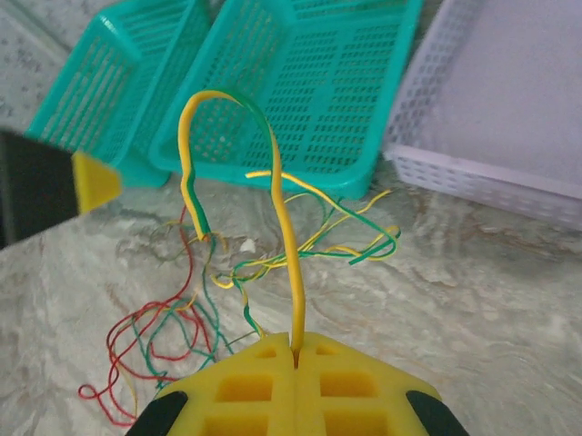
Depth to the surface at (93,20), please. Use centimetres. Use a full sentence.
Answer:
The surface at (93,20) sits 63.2 cm from the camera.
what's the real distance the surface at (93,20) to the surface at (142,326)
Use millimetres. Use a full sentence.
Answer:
The actual distance between the surface at (93,20) and the surface at (142,326) is close to 556 mm.
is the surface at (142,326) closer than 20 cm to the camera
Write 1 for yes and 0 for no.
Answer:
0
